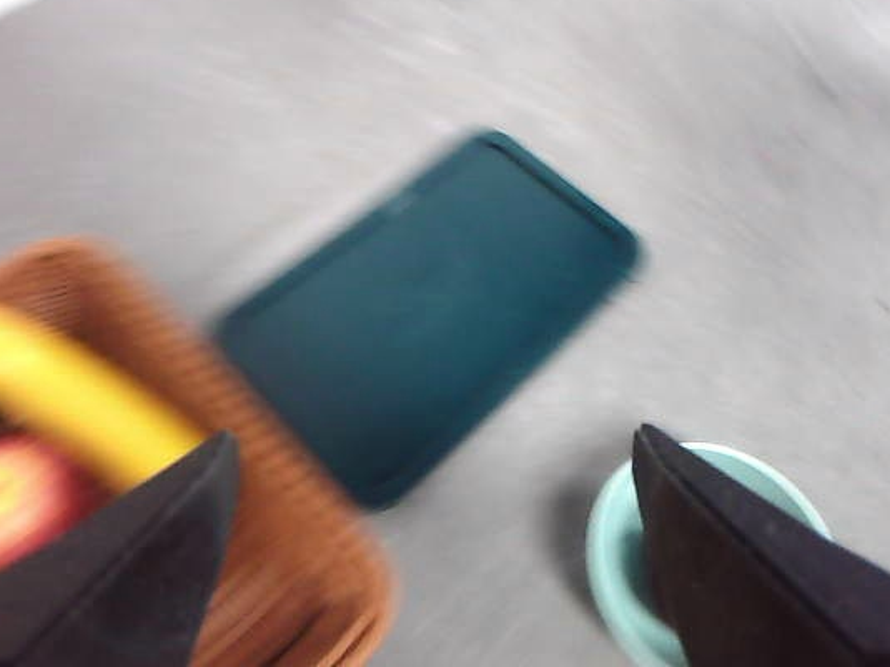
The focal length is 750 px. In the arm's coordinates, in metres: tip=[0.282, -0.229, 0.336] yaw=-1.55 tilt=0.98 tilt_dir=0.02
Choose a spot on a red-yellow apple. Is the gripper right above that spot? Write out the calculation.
Red-yellow apple: pixel (10, 496)
Going straight down, the gripper lands: below the image
Offset right in the image ≈ -0.203 m
Offset up in the image ≈ 0.073 m
Image right, in the arm's axes = (cos(yaw), sin(yaw)) = (cos(-1.55), sin(-1.55)) = (0.021, -1.000)
Image up, in the arm's axes = (-sin(yaw), cos(yaw)) = (1.000, 0.021)
Move = offset right · image right + offset up · image up = -0.203 · (0.021, -1.000) + 0.073 · (1.000, 0.021) = (0.069, 0.205) m
New position = tip + move = (0.282, -0.229) + (0.069, 0.205) = (0.351, -0.024) m
Length of the move = √(0.069² + 0.205²) = 0.216 m
Lined up (within 0.02 m)? 0.216 ≥ 0.02, so no
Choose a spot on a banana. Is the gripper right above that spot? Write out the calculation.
Banana: pixel (47, 383)
Going straight down, the gripper lands: below the image
Offset right in the image ≈ -0.208 m
Offset up in the image ≈ 0.136 m
Image right, in the arm's axes = (cos(yaw), sin(yaw)) = (cos(-1.55), sin(-1.55)) = (0.021, -1.000)
Image up, in the arm's axes = (-sin(yaw), cos(yaw)) = (1.000, 0.021)
Move = offset right · image right + offset up · image up = -0.208 · (0.021, -1.000) + 0.136 · (1.000, 0.021) = (0.132, 0.211) m
New position = tip + move = (0.282, -0.229) + (0.132, 0.211) = (0.414, -0.018) m
Length of the move = √(0.132² + 0.211²) = 0.249 m
Lined up (within 0.02 m)? 0.249 ≥ 0.02, so no
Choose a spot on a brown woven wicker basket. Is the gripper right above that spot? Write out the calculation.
Brown woven wicker basket: pixel (305, 584)
Going straight down, the gripper lands: below the image
Offset right in the image ≈ -0.074 m
Offset up in the image ≈ 0.050 m
Image right, in the arm's axes = (cos(yaw), sin(yaw)) = (cos(-1.55), sin(-1.55)) = (0.021, -1.000)
Image up, in the arm's axes = (-sin(yaw), cos(yaw)) = (1.000, 0.021)
Move = offset right · image right + offset up · image up = -0.074 · (0.021, -1.000) + 0.050 · (1.000, 0.021) = (0.048, 0.075) m
New position = tip + move = (0.282, -0.229) + (0.048, 0.075) = (0.330, -0.154) m
Length of the move = √(0.048² + 0.075²) = 0.089 m
Lined up (within 0.02 m)? 0.089 ≥ 0.02, so no
